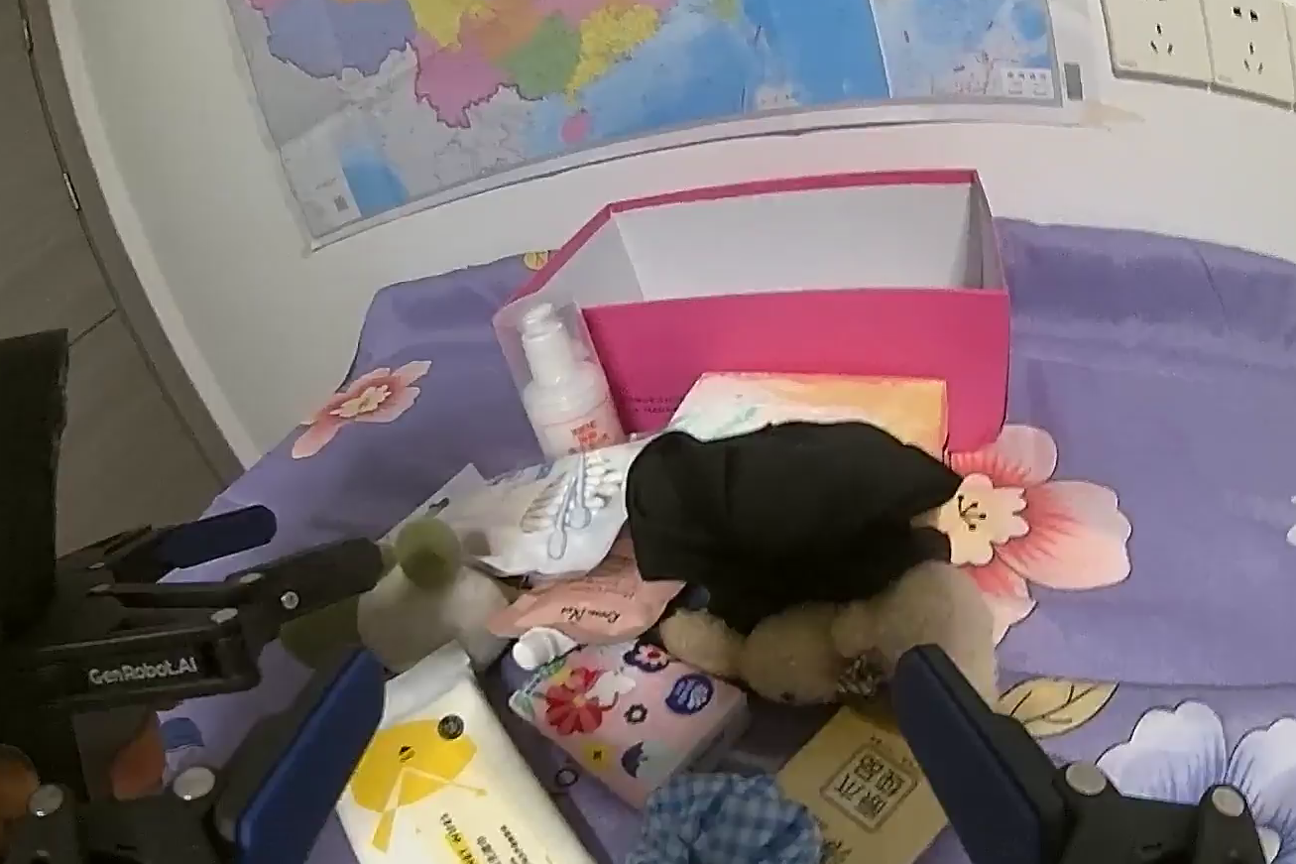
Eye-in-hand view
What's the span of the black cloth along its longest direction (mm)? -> 85
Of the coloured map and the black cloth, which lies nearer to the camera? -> black cloth
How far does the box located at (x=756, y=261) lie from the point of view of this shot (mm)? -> 441
